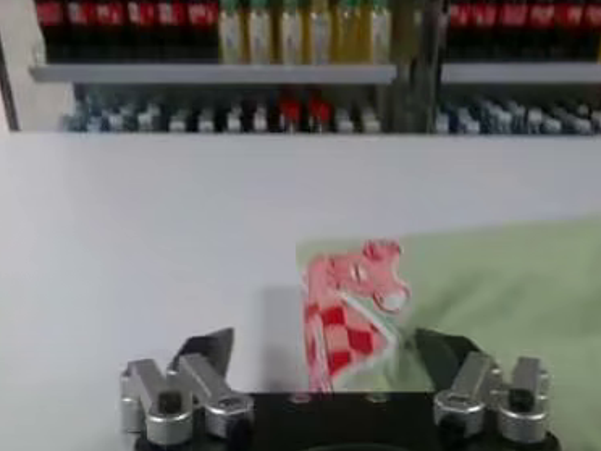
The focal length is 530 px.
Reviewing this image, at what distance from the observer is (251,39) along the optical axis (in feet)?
4.17

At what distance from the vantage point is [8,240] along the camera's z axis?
0.36 meters

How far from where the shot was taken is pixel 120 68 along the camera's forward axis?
124.6 centimetres

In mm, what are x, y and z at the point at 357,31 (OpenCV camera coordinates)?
(140, -474, 1287)

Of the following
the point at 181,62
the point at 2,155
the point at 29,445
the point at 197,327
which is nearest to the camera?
the point at 29,445

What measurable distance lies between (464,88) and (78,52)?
3.496 feet

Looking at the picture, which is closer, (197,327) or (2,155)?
(197,327)

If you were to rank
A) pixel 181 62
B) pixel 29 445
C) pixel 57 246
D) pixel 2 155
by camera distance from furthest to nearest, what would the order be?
pixel 181 62 → pixel 2 155 → pixel 57 246 → pixel 29 445

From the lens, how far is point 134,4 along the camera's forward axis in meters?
1.21

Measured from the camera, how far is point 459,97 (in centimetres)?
155.8

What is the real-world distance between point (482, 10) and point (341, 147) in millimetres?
957

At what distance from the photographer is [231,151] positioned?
52.1 centimetres

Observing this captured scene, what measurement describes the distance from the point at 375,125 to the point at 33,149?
3.276 feet

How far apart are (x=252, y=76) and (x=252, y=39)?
0.286 ft

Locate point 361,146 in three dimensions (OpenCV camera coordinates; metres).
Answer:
(0.061, -0.079, 0.532)

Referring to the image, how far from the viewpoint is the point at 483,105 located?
58.02 inches

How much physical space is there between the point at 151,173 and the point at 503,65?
3.608 ft

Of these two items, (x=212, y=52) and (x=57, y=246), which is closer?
(x=57, y=246)

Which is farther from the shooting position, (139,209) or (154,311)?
(139,209)

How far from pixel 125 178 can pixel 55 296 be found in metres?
0.17

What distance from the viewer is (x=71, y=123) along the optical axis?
1349 millimetres

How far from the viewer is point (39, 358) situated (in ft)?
0.85

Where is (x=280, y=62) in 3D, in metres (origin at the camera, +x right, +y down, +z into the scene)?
(-0.050, -0.404, 1.306)
